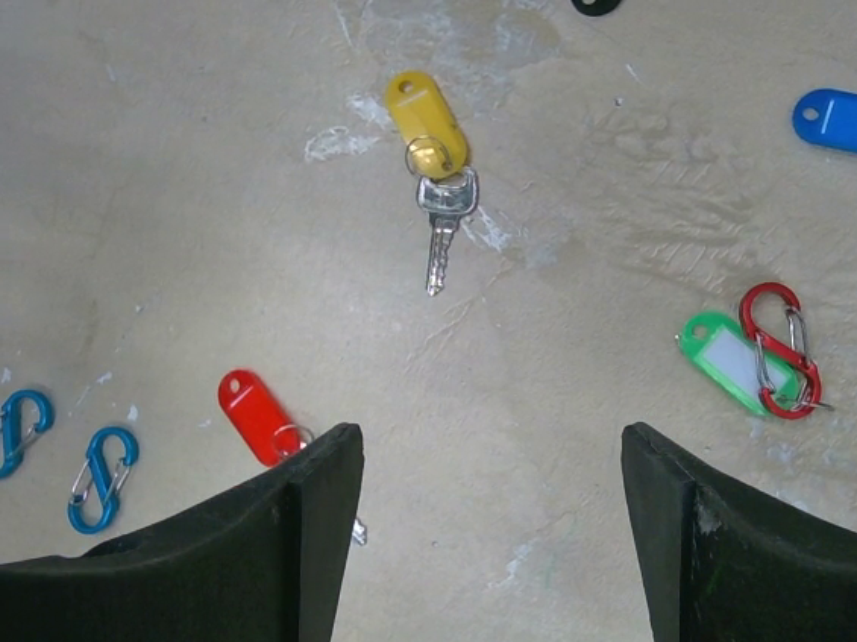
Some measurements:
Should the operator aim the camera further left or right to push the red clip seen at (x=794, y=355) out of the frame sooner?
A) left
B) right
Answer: A)
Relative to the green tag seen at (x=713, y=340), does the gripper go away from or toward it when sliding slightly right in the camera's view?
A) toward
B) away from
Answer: A)
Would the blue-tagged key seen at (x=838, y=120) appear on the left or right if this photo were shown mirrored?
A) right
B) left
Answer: B)
